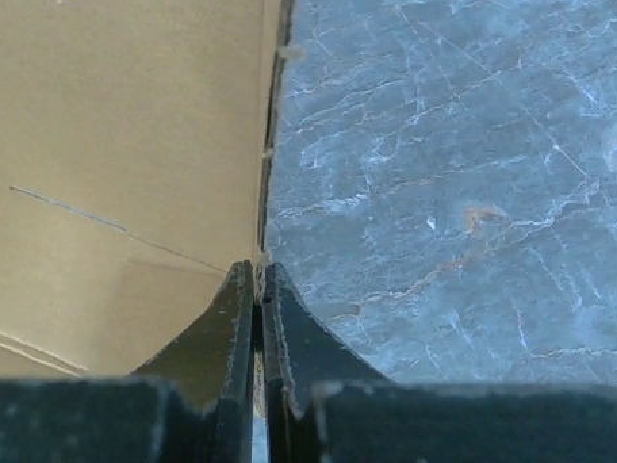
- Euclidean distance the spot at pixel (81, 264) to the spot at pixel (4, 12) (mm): 116
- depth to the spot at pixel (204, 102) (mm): 159
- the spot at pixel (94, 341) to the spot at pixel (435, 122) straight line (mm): 182
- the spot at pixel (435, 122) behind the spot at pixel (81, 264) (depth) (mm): 39
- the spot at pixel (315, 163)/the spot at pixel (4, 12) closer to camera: spot at pixel (4, 12)
